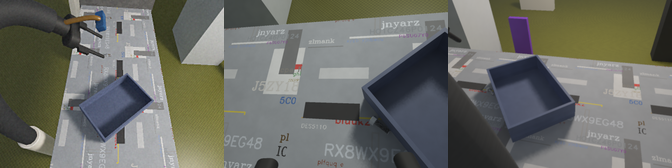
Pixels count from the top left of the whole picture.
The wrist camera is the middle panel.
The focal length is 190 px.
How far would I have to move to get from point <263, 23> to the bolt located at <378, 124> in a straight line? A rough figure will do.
1560 millimetres
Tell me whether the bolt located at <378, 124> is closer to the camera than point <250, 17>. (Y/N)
Y
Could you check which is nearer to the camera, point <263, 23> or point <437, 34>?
point <437, 34>
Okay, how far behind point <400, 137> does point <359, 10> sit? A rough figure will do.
1301 millimetres
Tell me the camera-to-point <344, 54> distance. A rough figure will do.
441 millimetres
